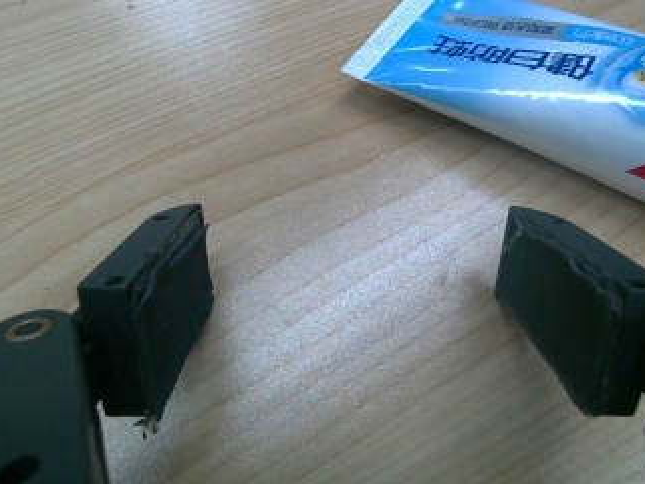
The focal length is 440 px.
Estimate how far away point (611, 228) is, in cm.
11.6
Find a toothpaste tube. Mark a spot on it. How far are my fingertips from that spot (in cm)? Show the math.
Where the fingertips would meet: pixel (345, 223), depth ≈ 10.8 cm
Toothpaste tube: pixel (621, 103), depth ≈ 10.3 cm
Ahead = object depth - fingertip depth = 10.3 - 10.8 = -0.5 cm
Right of the fingertips ≈ 6.5 cm
Down from the fingertips ≈ -2.8 cm
Straight-line distance = sqrt(ahead^2 + right^2 + down^2) = sqrt((-0.5)^2 + 6.5^2 + (-2.8)^2) = 7.1 cm
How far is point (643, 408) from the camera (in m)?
0.09
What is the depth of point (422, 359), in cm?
10.1
